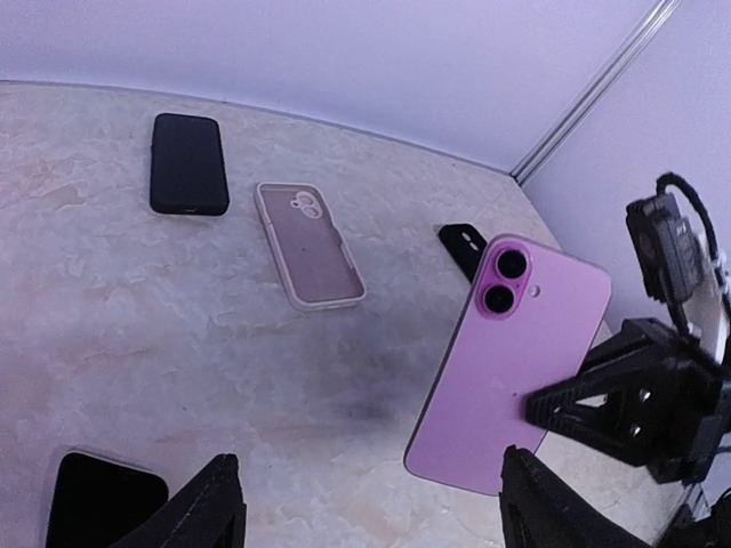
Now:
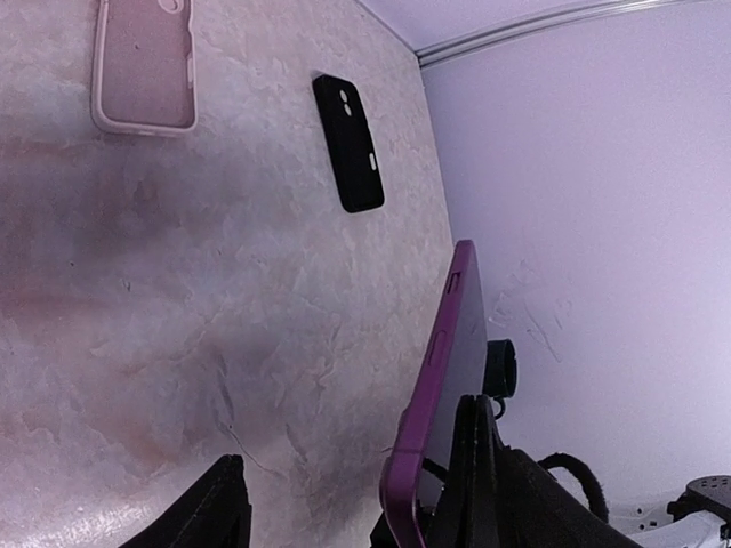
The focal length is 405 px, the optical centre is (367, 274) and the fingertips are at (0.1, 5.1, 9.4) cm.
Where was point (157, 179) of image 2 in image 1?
[350, 337]
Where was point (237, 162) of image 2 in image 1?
[404, 312]
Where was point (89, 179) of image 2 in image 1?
[302, 345]
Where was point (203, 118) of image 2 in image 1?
[369, 286]
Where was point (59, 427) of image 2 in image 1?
[311, 516]
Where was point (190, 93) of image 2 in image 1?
[353, 271]
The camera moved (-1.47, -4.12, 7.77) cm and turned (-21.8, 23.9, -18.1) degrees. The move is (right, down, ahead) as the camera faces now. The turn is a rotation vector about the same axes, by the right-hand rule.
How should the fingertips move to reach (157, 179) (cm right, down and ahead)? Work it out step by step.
Same point in image 1: (350, 337)
Lens distortion: too large to triangulate
Estimated depth ≈ 22.6 cm
Right of the camera ≈ -13.2 cm
Down from the camera ≈ -6.0 cm
Offset = (right, down, depth) − fingertips = (-13.2, -6.0, 22.6) − (0.1, 5.1, 9.4) = (-13.3, -11.1, 13.2) cm
Would closing now pinch that exact spot? no
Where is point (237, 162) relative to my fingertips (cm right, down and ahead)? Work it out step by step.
Same point in image 1: (404, 312)
Lens distortion: too large to triangulate
Estimated depth ≈ 28.7 cm
Right of the camera ≈ -9.8 cm
Down from the camera ≈ -8.5 cm
Offset = (right, down, depth) − fingertips = (-9.8, -8.5, 28.7) − (0.1, 5.1, 9.4) = (-9.9, -13.6, 19.3) cm
Would closing now pinch that exact spot? no
